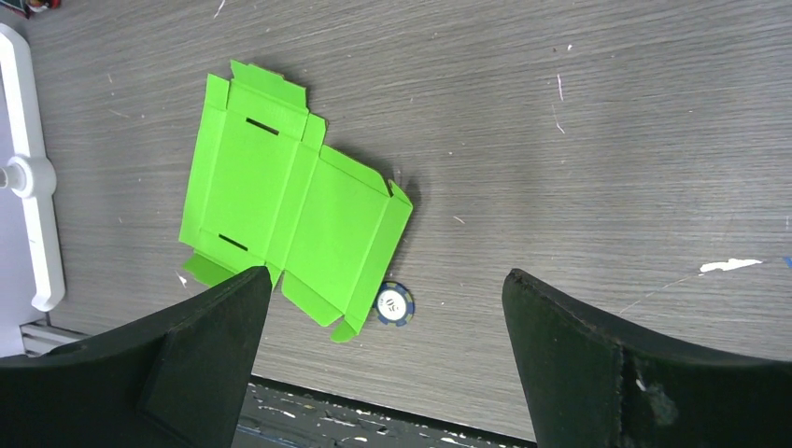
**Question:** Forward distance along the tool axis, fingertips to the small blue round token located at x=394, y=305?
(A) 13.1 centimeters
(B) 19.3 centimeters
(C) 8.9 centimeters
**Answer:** (C) 8.9 centimeters

